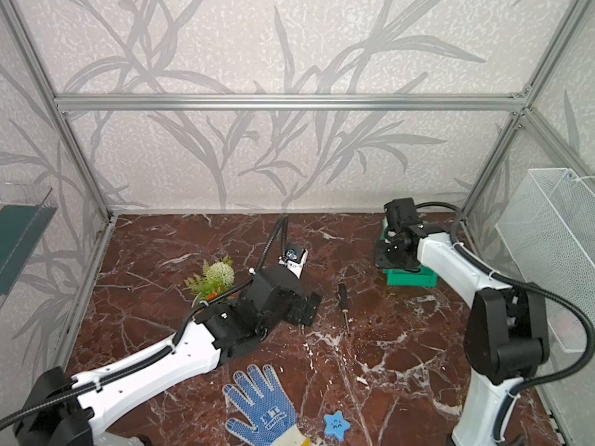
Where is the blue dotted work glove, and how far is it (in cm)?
(274, 428), 81.7 cm
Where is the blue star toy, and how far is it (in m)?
(336, 425), 0.811 m
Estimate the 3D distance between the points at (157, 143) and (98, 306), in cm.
47.9
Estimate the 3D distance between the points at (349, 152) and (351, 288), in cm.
40.0
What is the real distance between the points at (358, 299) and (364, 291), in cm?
3.2
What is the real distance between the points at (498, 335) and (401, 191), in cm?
77.6
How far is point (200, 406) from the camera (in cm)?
85.1
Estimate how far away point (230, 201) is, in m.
1.252
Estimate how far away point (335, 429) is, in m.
0.807
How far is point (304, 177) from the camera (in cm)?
118.3
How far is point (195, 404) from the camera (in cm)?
85.5
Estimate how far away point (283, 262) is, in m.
0.643
